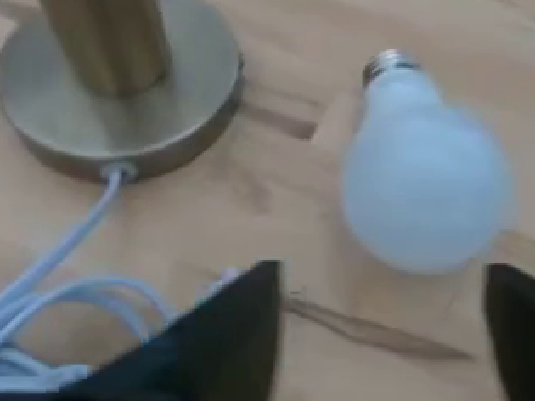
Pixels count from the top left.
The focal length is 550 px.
Exceeds 2.3cm in width: the bulb?
Answer:
yes
Tell me the distance between the camera and the bulb. No need to be exact.
Answer:
17cm
